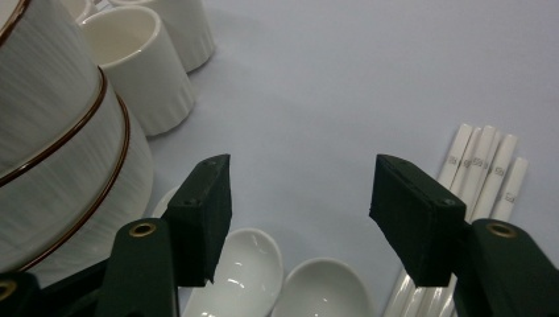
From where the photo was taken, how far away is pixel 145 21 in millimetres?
192

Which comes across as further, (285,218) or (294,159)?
(294,159)

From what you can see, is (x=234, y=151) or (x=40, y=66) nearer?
(x=40, y=66)

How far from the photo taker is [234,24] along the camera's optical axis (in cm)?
28.4

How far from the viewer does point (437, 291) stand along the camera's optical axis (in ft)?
0.463

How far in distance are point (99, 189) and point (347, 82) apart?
0.183m

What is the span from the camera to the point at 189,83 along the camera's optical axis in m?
0.218

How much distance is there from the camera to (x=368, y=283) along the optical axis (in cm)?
15.0

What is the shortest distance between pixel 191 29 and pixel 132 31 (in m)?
0.044

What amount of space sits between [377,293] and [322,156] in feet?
0.287

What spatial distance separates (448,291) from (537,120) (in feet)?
0.442

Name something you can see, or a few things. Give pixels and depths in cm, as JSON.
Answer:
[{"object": "bowls", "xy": [53, 132], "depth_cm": 9.9}, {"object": "spoons", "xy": [251, 263], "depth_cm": 14.7}]

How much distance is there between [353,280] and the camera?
13.2cm

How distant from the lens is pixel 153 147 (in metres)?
0.214

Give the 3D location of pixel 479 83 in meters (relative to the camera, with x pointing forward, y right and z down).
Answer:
(0.210, 0.148, -0.055)

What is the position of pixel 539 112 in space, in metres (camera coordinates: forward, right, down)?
(0.191, 0.176, -0.031)

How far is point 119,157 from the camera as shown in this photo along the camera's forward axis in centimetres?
12.9

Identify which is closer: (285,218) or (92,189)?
(92,189)
